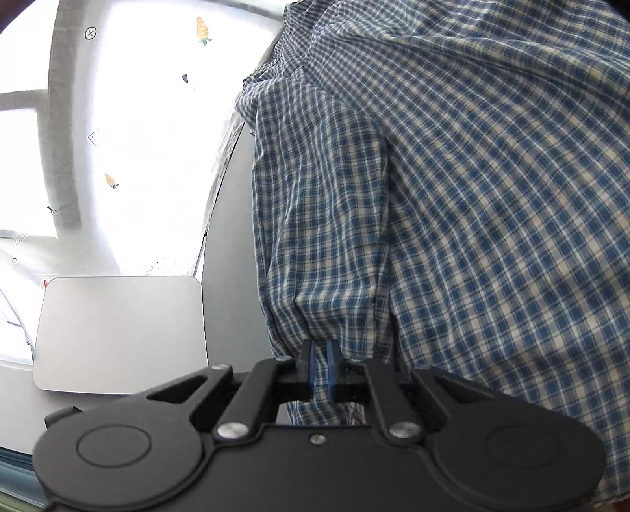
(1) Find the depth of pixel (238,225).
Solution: 46.3 cm
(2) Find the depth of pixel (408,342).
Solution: 14.6 cm
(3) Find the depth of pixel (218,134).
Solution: 64.0 cm
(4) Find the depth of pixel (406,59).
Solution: 15.9 cm
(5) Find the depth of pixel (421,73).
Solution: 15.0 cm
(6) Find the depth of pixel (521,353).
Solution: 9.5 cm
